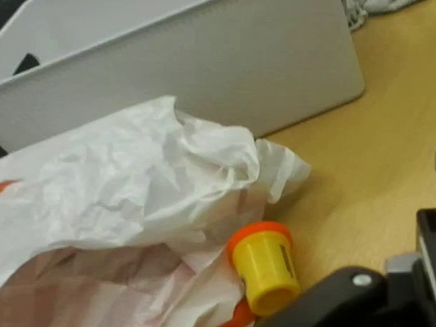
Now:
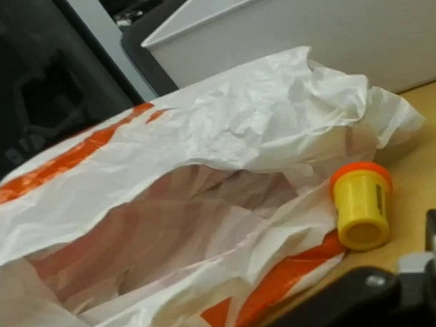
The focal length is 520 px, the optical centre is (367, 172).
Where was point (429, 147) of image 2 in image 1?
[318, 193]
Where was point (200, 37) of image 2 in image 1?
[31, 91]
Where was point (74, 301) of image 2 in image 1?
out of view
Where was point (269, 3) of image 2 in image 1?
[119, 51]
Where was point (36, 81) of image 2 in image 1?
out of view
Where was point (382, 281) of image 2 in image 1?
on the gripper
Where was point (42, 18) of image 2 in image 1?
out of view
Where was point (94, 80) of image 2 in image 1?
out of view
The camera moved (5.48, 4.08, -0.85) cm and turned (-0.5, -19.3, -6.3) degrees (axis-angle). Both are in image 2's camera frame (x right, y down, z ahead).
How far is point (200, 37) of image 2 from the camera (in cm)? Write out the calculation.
In image 1: (31, 91)
Lens distortion: small
Corrected for the turn = (31, 91) rotated by (0.5, 19.3, 6.3) degrees = (250, 75)
Disparity in x = 250 − 200 = 50 px
Pixels from centre = 250 − 367 = -117 px
Depth = (focal length × move right − pixels from centre × move ahead) ÷ disparity = (520 × 5.48 − (-117) × (-0.85)) ÷ 50 = (2849.6 − 99.45) ÷ 50 = 2750.15 ÷ 50 = 55.0 cm
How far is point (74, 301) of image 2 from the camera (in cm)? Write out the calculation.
In image 1: out of view, so can't triangulate
Estimated depth ≈ 46.8 cm
